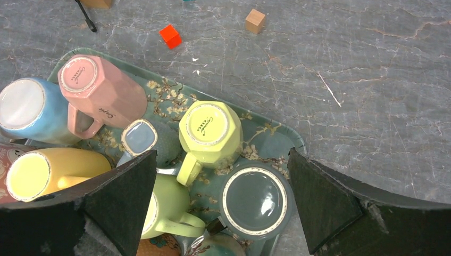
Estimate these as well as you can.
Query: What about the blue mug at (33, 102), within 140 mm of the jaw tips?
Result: nope
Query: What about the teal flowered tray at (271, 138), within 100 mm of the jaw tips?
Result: nope
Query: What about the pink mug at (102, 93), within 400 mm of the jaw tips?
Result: yep
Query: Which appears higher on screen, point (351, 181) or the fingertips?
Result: the fingertips
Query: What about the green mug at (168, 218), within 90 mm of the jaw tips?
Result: nope
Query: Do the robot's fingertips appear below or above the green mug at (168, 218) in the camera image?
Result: above
